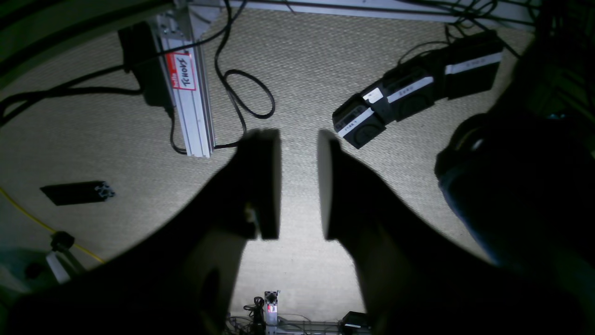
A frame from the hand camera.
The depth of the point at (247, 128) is 68.9 cm.
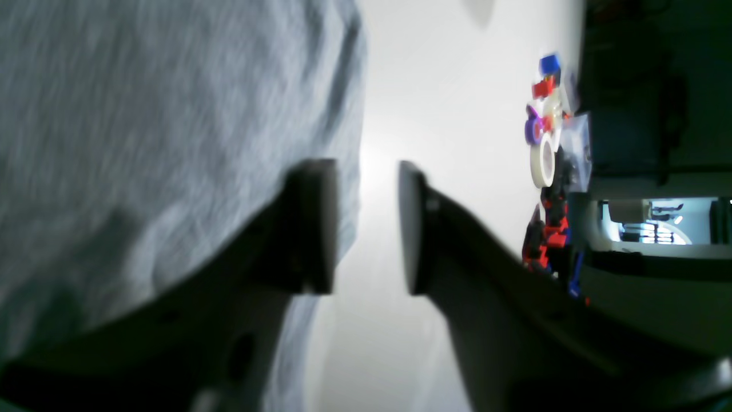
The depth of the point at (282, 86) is 21.1 cm.
